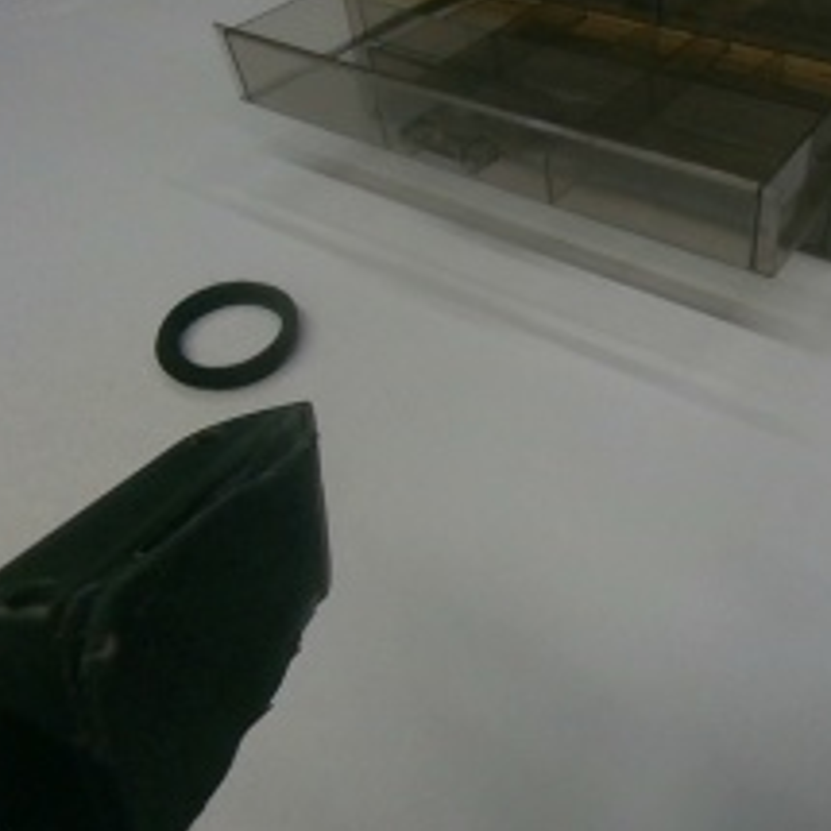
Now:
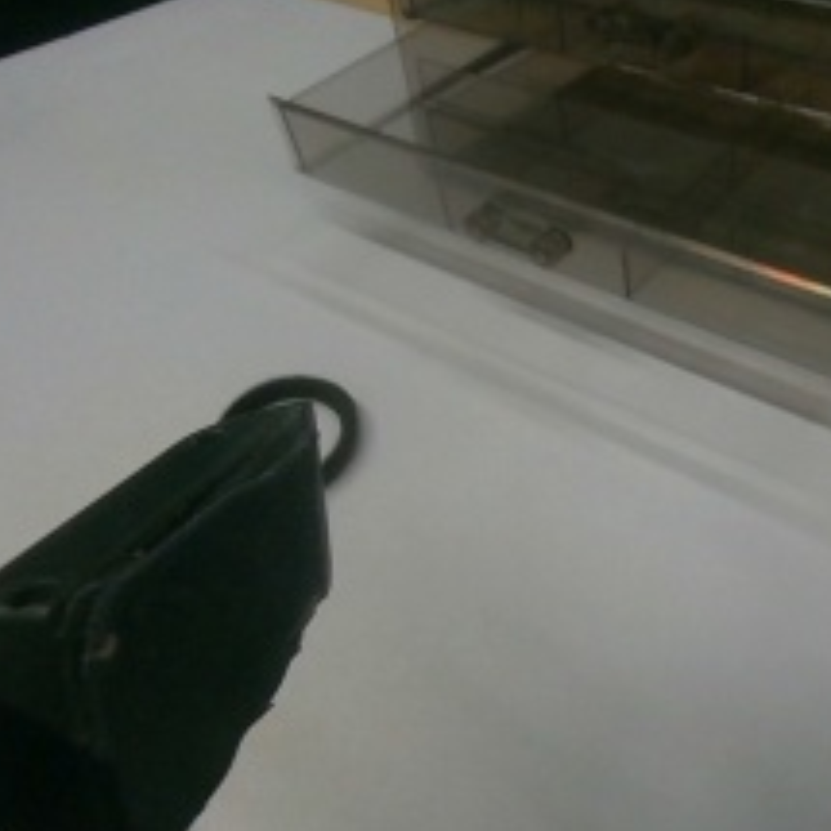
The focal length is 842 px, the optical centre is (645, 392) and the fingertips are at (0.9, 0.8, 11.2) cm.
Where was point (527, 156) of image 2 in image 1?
[462, 87]
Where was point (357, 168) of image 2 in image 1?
[300, 97]
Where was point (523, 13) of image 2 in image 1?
out of view
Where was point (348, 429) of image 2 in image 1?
[288, 327]
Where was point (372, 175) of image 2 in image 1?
[314, 104]
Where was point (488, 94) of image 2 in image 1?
[430, 38]
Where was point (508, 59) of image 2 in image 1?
[449, 7]
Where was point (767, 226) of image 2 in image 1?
[677, 139]
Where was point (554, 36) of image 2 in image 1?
out of view
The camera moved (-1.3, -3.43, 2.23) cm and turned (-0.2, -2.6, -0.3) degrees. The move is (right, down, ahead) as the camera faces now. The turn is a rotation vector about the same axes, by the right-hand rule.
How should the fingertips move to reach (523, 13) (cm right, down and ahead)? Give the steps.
Match in image 1: out of view, so can't triangulate
Depth: about 29.4 cm
Right of the camera = (x - centre x) * depth / focal length = (523 - 645) * 29.4 / 842 = -4.3 cm
Down from the camera = (y - centre y) * depth / focal length = (13 - 392) * 29.4 / 842 = -13.2 cm
Offset = (right, down, depth) - fingertips = (-4.3, -13.2, 29.4) - (0.9, 0.8, 11.2) = (-5.2, -14.0, 18.2) cm
Is that point where the fingertips would close? no
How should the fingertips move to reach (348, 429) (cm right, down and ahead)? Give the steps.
Match in image 1: (288, 327)
Lens distortion: small
Corrected for the turn = (288, 327) rotated by (0.2, 2.6, 0.3) degrees = (333, 323)
Shift in y = 323 - 429 = -106 px
Pixels from centre = 323 - 392 = -69 px
Depth = (focal length * move down - pixels from centre * move ahead) / shift = (842 * (-3.43) - (-69) * 2.23) / (-106) = (-2888.06 - (-153.87)) / (-106) = -2734.19 / (-106) = 25.8 cm
Right of the camera = (x - centre x) * depth / focal length = (348 - 645) * 25.8 / 842 = -9.1 cm
Down from the camera = (y - centre y) * depth / focal length = (429 - 392) * 25.8 / 842 = 1.1 cm
Offset = (right, down, depth) - fingertips = (-9.1, 1.1, 25.8) - (0.9, 0.8, 11.2) = (-10.0, 0.3, 14.6) cm
Is that point where the fingertips would close? no
